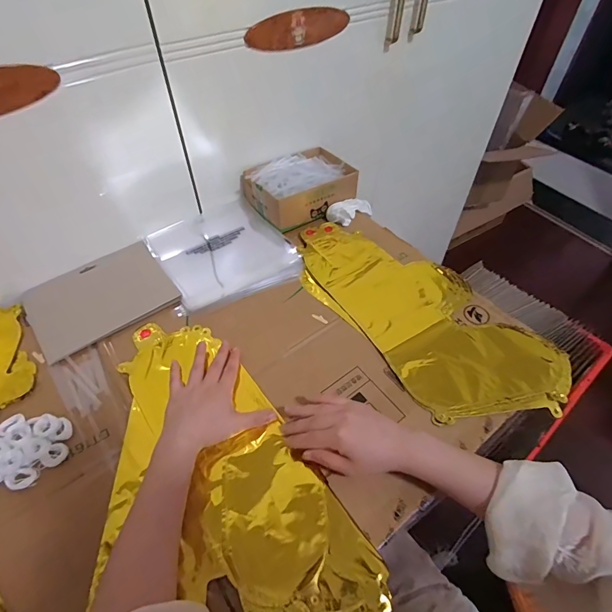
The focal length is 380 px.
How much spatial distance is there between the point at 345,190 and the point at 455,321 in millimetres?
323

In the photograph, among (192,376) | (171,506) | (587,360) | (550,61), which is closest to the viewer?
(171,506)

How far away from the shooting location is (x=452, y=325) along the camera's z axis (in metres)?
0.559

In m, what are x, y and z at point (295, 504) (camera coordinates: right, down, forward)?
(-0.011, 0.213, 0.401)

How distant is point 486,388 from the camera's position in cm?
50.2

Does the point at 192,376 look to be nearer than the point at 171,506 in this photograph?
No

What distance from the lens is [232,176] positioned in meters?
0.716

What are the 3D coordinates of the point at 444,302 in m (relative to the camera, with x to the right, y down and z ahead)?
(0.218, -0.006, 0.592)

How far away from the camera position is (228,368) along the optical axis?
1.643 feet

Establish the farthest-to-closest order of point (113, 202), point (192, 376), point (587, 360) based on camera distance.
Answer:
point (587, 360) > point (113, 202) > point (192, 376)

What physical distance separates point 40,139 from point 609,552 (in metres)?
0.828

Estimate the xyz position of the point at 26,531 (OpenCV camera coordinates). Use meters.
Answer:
(-0.288, 0.233, 0.387)

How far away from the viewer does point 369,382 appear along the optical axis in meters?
0.500

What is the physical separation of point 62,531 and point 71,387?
0.554 ft

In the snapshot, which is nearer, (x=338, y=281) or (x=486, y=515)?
(x=486, y=515)

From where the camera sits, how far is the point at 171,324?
21.99 inches

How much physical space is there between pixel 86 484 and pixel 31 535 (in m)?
0.062

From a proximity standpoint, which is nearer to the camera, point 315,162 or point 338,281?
point 338,281

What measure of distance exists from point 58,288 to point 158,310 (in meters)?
0.176

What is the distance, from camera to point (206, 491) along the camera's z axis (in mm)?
416

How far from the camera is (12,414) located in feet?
1.530

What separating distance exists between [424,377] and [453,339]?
8.3 centimetres

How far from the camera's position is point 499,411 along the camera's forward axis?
0.480 m
